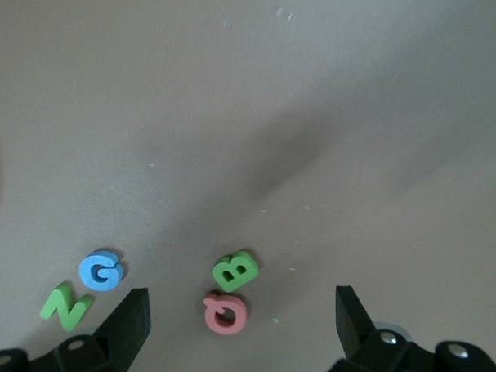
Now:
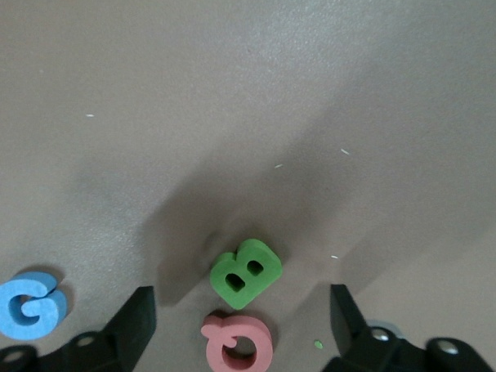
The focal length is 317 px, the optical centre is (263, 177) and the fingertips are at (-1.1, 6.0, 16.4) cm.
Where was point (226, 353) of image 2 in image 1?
[217, 317]
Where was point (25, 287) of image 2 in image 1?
[101, 260]
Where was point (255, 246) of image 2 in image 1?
[243, 256]
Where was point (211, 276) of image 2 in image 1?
[213, 270]
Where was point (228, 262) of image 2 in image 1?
[224, 264]
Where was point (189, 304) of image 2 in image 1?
[197, 284]
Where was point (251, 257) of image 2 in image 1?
[239, 263]
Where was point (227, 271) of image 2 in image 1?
[223, 268]
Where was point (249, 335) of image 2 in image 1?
[232, 308]
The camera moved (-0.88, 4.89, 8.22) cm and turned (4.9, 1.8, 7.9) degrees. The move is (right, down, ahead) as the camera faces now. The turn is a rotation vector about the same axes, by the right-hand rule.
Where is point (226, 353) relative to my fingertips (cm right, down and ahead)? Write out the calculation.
Same point in image 1: (217, 317)
Lens distortion: small
Without the rotation = (217, 317) rotated by (-4.9, -1.8, -7.9) degrees = (227, 357)
Parallax in y = 357 - 353 = 4 px, too small to triangulate
Estimated depth ≈ 16.1 cm
Right of the camera ≈ -1.9 cm
Down from the camera ≈ 9.1 cm
From the fingertips = (right, down, depth) - fingertips = (-1.9, 9.1, 16.1) - (-1.1, 6.0, 16.4) = (-0.8, 3.1, -0.3) cm
Between the fingers? no
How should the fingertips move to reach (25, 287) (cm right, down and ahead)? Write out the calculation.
Same point in image 1: (101, 260)
Lens distortion: small
Without the rotation = (101, 260) rotated by (-4.9, -1.8, -7.9) degrees = (99, 315)
Parallax in x = 99 - 25 = 74 px
Pixels from centre = 99 - 263 = -164 px
Depth = (focal length · move right - pixels from centre · move ahead) / parallax = (317 · (-0.88) - (-164) · 8.22) / 74 = (-278.96 - (-1348.08)) / 74 = 1069.12 / 74 = 14.4 cm
Right of the camera = (x - centre x) · depth / focal length = (25 - 263) · 14.4 / 317 = -10.8 cm
Down from the camera = (y - centre y) · depth / focal length = (287 - 177) · 14.4 / 317 = 5.0 cm
From the fingertips = (right, down, depth) - fingertips = (-10.8, 5.0, 14.4) - (-1.1, 6.0, 16.4) = (-9.7, -1.0, -2.0) cm
Between the fingers? no
